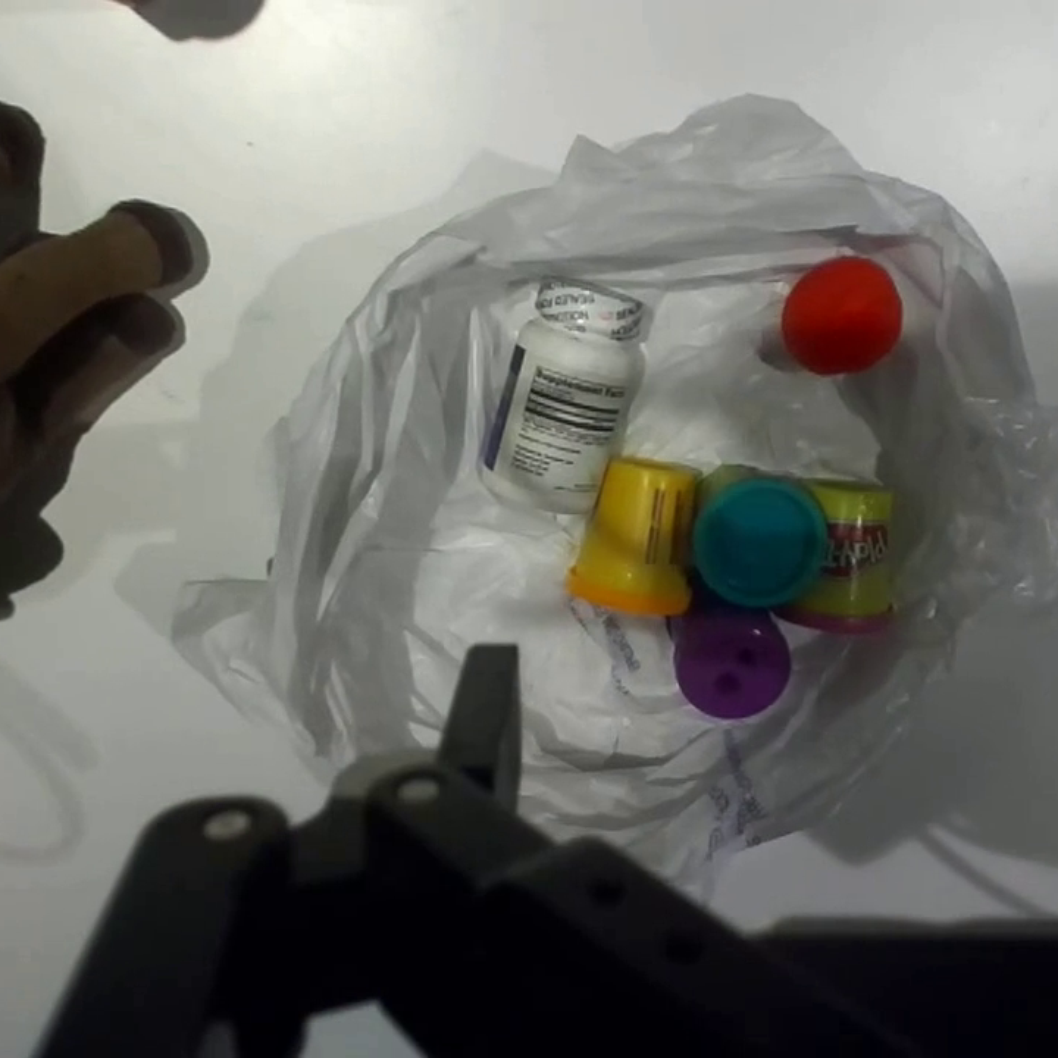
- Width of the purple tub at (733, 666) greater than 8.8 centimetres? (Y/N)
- N
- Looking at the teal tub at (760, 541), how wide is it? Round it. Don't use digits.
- five centimetres
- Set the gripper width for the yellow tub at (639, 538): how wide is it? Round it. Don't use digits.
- four centimetres
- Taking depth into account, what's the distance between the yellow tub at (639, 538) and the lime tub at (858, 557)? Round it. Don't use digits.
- nine centimetres
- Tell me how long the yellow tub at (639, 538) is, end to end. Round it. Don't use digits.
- six centimetres
